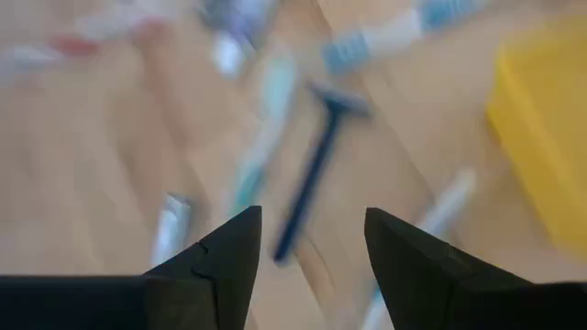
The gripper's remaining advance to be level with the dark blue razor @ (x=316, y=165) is 3.2 in.
